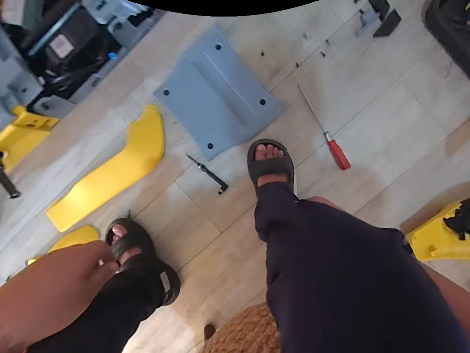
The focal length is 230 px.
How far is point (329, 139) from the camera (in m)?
0.594
